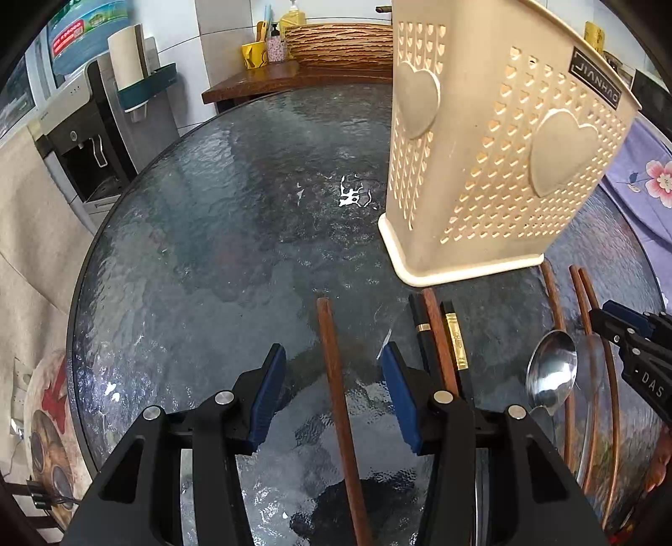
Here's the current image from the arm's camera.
Q: Depth of the surface at 158,185 from the viewer in m? No need to be exact. Digits only.
A: 0.23
Q: Taking depth into account, what's the distance between the surface at 183,313 and the surface at 269,82 in m? No need to be exact. Digits only.
A: 0.63
Q: Would you say the surface at 183,313 is behind the surface at 363,474, depth-wise, from the camera's view?
A: Yes
